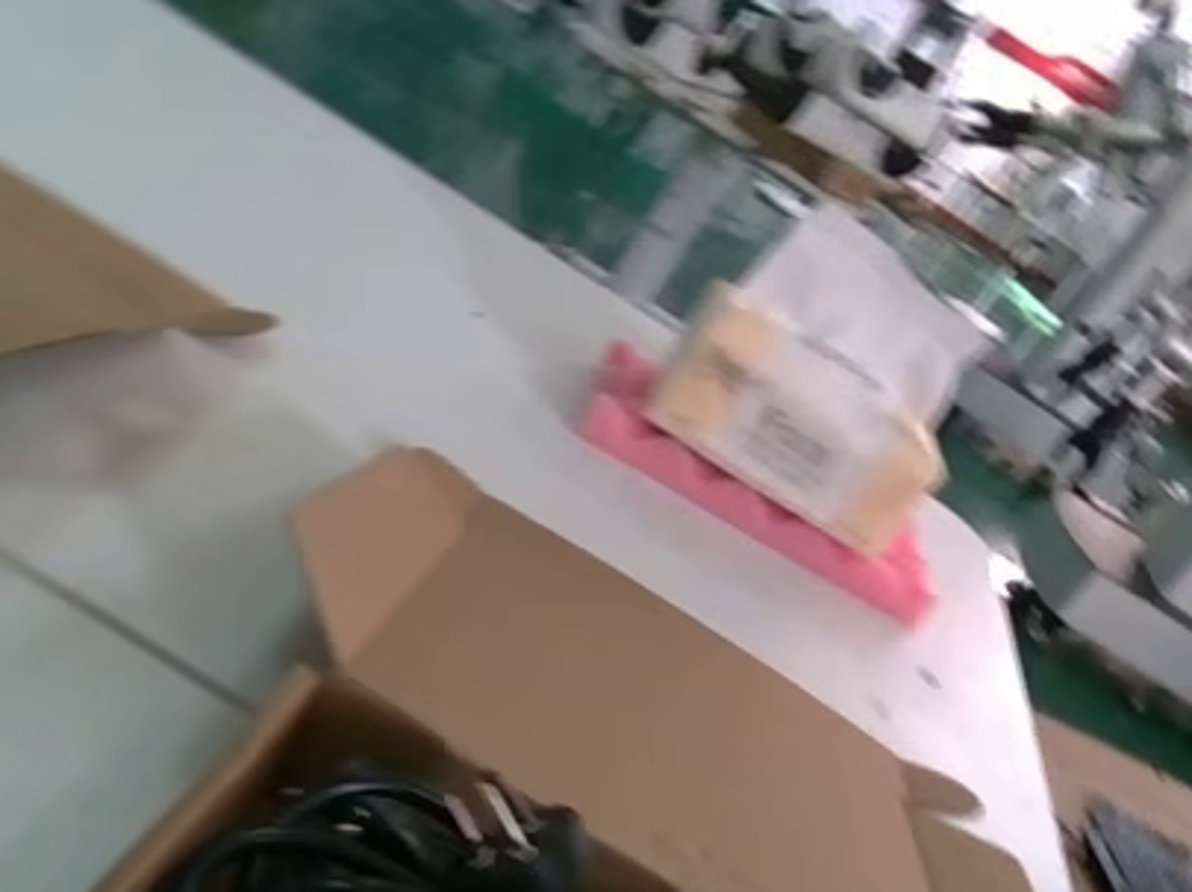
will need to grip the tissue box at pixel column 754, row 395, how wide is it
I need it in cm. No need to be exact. 8 centimetres.
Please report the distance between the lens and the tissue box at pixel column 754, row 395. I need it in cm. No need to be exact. 63 centimetres.
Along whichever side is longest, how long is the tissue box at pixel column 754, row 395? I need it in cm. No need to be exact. 16 centimetres.
